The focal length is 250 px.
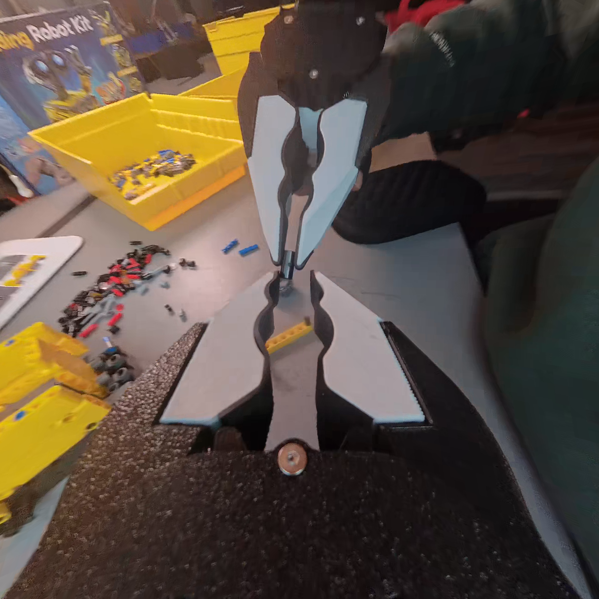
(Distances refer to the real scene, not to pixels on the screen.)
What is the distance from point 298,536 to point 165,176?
1.855 ft

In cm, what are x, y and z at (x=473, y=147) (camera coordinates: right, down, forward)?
(119.4, -104.4, 172.5)

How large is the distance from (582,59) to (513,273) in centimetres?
20.4

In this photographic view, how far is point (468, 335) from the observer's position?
0.661 feet

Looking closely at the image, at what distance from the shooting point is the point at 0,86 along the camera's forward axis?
41.1 cm

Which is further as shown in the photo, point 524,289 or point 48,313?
point 48,313

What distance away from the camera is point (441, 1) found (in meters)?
0.789

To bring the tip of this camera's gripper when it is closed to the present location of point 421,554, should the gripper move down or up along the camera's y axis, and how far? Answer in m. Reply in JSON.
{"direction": "down", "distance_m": 0.055}

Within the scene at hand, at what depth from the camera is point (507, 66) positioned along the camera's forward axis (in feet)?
0.740

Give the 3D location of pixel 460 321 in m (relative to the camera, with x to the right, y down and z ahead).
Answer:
(0.135, 0.019, 0.210)

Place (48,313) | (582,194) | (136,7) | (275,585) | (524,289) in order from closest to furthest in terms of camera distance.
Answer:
1. (275,585)
2. (582,194)
3. (524,289)
4. (48,313)
5. (136,7)

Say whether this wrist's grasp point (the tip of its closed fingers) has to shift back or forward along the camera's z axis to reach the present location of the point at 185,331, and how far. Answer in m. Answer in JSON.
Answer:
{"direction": "forward", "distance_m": 0.089}

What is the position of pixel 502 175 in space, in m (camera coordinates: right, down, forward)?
(1.195, -0.727, 1.477)

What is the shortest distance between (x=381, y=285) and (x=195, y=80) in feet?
2.916

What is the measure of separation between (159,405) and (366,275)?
0.223 meters

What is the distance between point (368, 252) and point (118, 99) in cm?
64.9

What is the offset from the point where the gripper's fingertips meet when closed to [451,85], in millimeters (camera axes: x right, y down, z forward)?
(138, -180, 76)

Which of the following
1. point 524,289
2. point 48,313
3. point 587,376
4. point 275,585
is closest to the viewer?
point 275,585

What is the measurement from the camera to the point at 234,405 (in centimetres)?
6.6

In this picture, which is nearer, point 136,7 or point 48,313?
point 48,313

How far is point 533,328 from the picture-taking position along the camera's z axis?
0.153 metres

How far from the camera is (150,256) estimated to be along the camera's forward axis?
1.055ft

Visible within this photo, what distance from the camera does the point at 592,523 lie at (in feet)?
0.372

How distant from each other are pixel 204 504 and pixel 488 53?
0.355 m

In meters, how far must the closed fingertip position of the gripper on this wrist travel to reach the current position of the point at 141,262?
0.258

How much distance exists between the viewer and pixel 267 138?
5.83 inches

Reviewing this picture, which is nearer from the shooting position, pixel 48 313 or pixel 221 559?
pixel 221 559
